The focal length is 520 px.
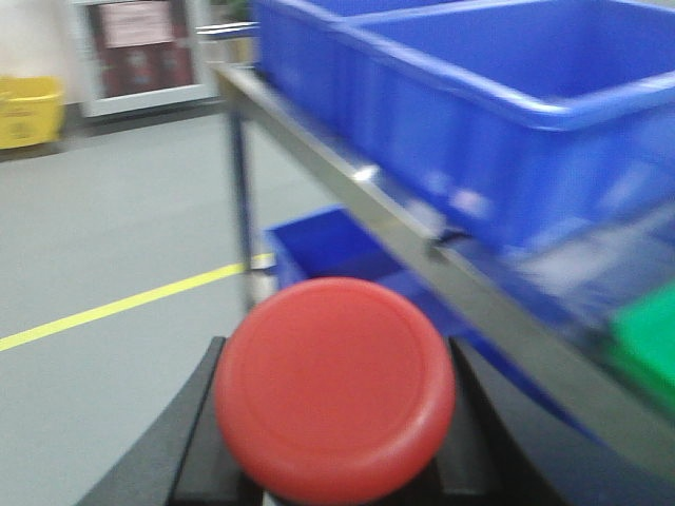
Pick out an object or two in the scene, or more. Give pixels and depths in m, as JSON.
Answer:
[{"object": "red button", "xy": [335, 388], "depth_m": 0.086}]

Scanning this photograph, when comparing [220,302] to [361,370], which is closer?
[361,370]

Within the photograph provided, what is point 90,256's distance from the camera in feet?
6.465

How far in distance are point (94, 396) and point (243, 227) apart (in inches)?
27.68

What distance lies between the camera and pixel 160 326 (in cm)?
167.3

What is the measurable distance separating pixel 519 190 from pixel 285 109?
467 mm

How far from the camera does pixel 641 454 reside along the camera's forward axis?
1.223 feet

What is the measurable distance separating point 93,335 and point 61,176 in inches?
45.49

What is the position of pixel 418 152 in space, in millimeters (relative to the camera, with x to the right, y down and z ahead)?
(93, -95, 603)

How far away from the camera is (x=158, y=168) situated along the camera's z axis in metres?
2.587

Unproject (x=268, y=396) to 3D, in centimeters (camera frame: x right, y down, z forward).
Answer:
(-1.1, 2.7, 8.6)

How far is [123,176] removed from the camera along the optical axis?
2.492 m

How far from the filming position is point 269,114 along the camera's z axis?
85.2cm

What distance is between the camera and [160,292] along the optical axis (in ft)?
5.944

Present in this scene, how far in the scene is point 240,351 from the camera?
9.3 centimetres

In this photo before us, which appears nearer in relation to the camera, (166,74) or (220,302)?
(220,302)

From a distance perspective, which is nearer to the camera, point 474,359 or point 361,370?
point 361,370

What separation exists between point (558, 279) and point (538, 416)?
0.450 m
